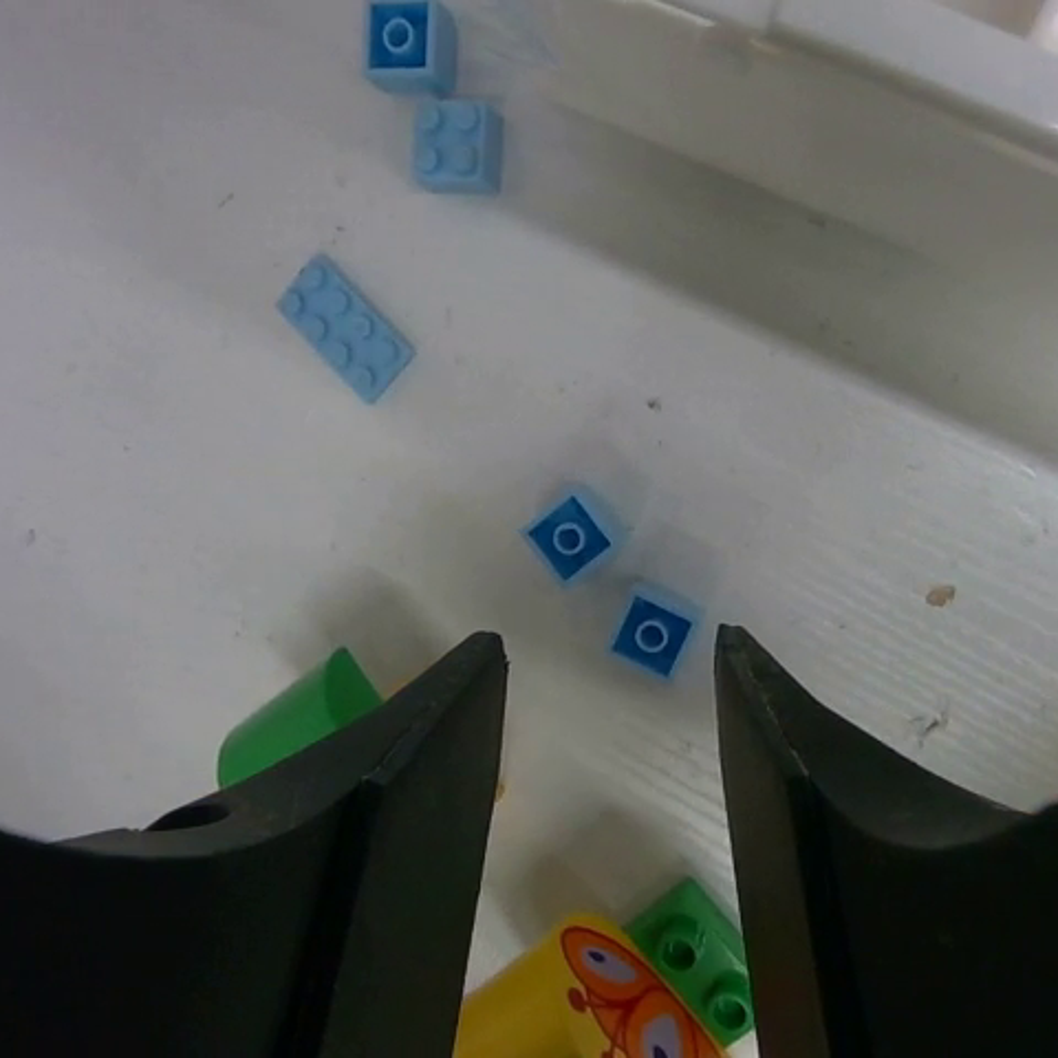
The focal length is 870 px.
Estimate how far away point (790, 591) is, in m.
0.182
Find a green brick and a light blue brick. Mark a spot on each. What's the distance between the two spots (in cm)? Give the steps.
Green brick: pixel (691, 942), depth ≈ 18.4 cm
Light blue brick: pixel (411, 49), depth ≈ 17.6 cm
Gap in the image plane ≈ 19.4 cm
Depth gap = 18.4 - 17.6 = 0.8 cm
Distance = √(gap in the image plane² + depth gap²) = √(19.4² + 0.8²) = 19.4 cm
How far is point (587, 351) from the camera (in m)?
0.185
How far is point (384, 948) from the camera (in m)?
0.076
